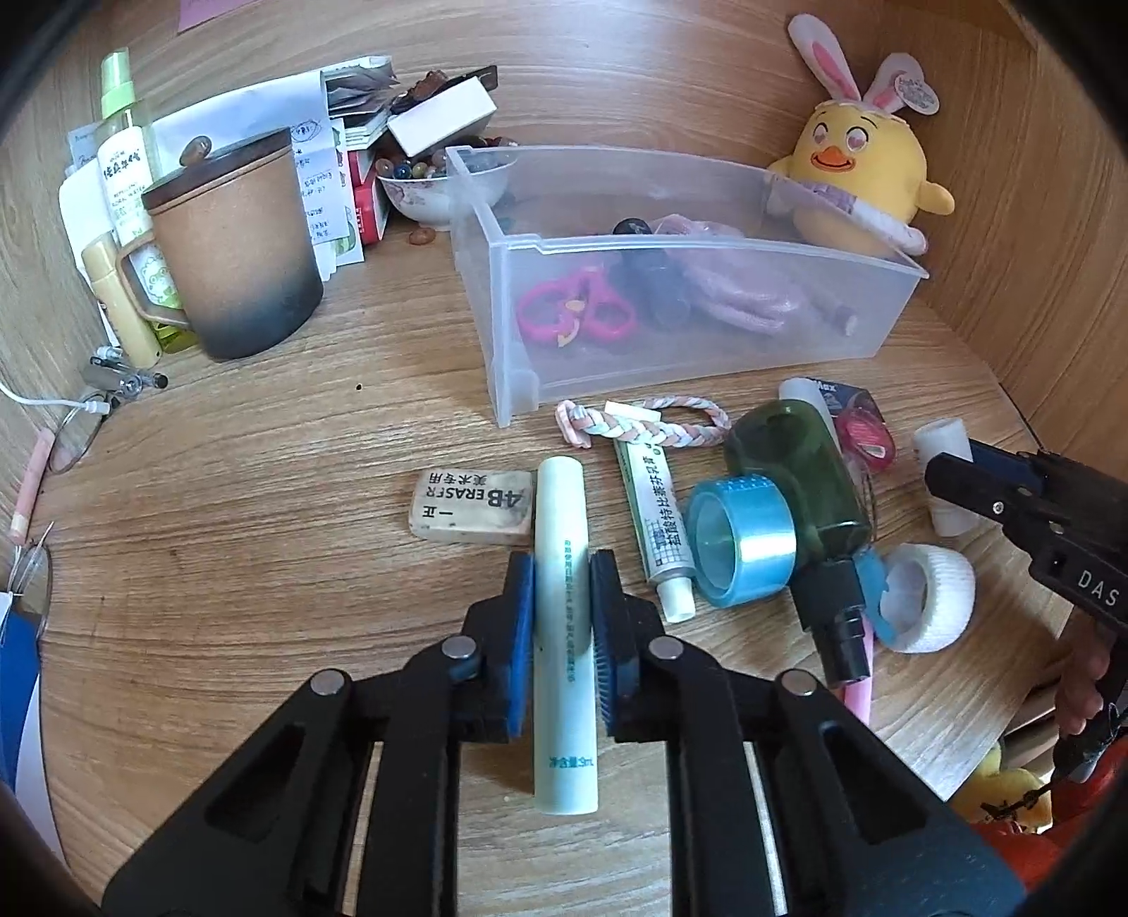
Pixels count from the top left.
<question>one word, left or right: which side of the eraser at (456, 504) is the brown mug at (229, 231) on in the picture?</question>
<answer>left</answer>
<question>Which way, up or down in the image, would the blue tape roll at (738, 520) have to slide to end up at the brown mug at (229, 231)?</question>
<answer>up</answer>
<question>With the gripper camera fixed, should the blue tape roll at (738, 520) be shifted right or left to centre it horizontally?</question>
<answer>left</answer>
